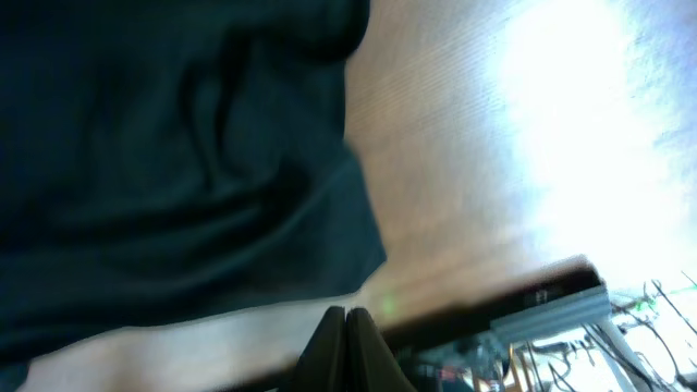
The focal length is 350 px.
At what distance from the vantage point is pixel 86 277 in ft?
0.921

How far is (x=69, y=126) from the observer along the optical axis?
199 millimetres

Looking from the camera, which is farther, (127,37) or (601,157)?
(601,157)

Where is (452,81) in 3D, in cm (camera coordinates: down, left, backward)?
(-6.2, -5.8, -19.1)

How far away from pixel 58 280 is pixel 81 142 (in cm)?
14.6

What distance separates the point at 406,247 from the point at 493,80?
140 mm

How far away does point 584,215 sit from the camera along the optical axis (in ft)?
0.867

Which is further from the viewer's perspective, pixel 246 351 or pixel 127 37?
pixel 246 351

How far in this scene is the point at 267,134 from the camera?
20.5cm

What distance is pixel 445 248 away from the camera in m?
0.282

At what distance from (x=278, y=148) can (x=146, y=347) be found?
0.298m

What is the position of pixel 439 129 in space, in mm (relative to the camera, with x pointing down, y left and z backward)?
(-39, -56, -210)

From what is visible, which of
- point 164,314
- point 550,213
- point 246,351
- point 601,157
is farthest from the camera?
point 246,351

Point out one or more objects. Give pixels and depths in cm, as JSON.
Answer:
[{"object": "shirt", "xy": [163, 163], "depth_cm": 21.8}]

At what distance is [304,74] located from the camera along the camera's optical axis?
185 mm

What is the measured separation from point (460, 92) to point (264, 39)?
10.8 centimetres

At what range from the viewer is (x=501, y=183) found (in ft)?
0.789

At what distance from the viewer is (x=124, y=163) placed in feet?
0.711
